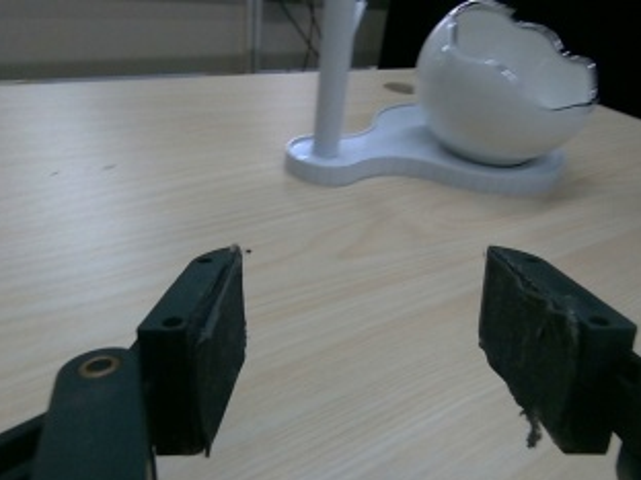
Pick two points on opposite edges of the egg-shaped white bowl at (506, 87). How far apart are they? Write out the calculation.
Actual size ≈ 12.7 cm
Edge pixels: (423, 50), (578, 130)
Size in pixels = sqrt((578 - 423)^2 + (130 - 50)^2) = 174 px
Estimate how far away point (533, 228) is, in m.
0.30
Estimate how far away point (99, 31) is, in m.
1.38
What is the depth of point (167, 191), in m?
0.29
